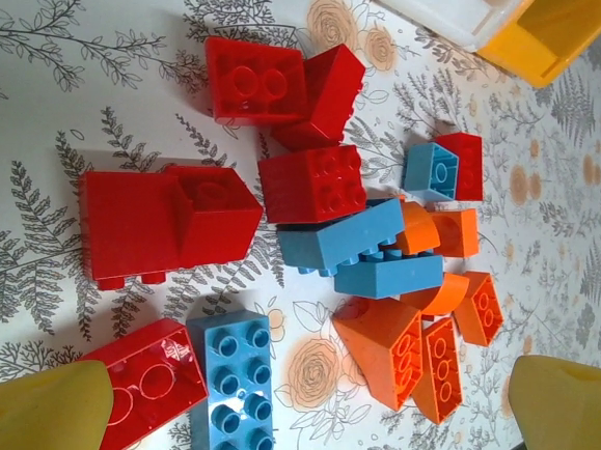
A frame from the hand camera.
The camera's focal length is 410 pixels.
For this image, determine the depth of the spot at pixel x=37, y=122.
143 mm

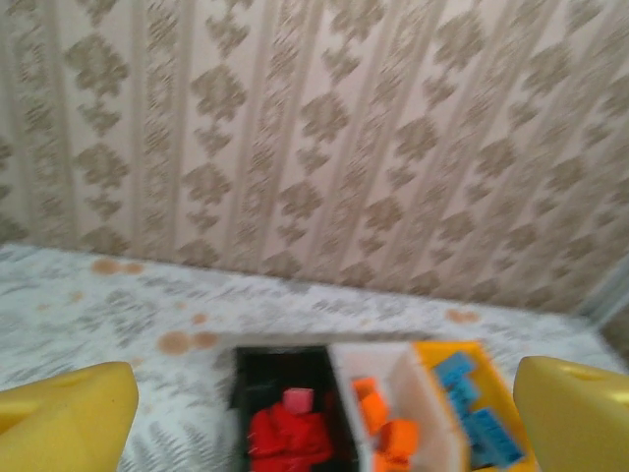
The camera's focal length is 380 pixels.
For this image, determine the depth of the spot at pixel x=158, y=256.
625 mm

